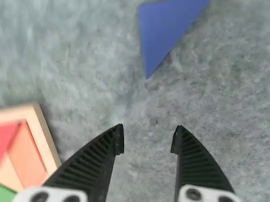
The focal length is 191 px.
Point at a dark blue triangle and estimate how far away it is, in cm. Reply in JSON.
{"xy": [169, 29], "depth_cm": 12.8}
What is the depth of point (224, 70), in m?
0.14
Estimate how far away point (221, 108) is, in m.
0.15
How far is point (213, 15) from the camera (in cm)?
13.0
